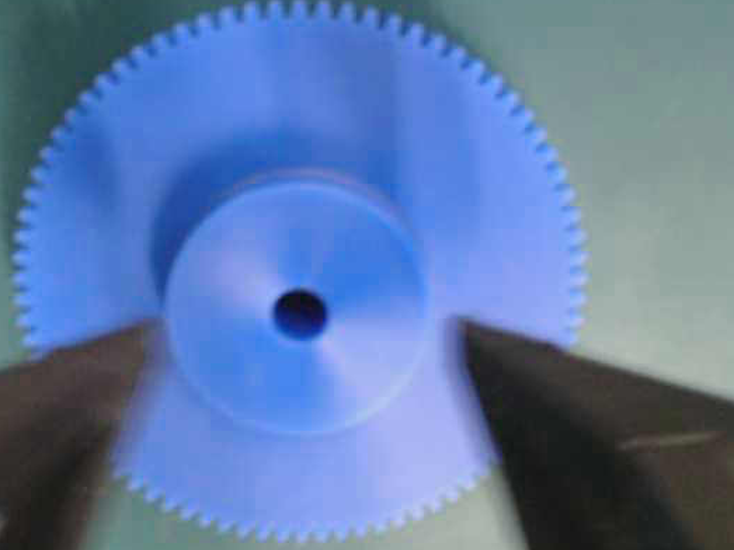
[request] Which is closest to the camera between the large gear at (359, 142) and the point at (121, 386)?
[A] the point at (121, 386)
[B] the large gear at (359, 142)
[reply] A
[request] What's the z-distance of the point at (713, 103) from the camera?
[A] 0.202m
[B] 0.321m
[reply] A
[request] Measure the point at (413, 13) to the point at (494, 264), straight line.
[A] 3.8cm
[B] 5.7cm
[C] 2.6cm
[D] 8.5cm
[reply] B
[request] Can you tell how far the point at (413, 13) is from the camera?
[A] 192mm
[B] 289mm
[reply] A
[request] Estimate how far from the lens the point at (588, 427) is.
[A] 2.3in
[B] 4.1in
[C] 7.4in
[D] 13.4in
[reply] B
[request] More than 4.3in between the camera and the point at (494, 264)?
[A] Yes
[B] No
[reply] A
